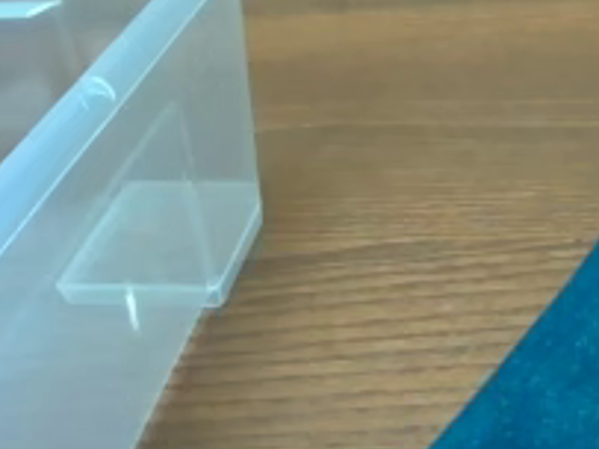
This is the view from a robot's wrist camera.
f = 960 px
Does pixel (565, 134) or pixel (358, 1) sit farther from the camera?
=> Pixel (358, 1)
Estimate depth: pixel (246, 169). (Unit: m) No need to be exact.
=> 0.42 metres
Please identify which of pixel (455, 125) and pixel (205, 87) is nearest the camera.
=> Pixel (205, 87)
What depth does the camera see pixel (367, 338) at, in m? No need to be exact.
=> 0.37 metres
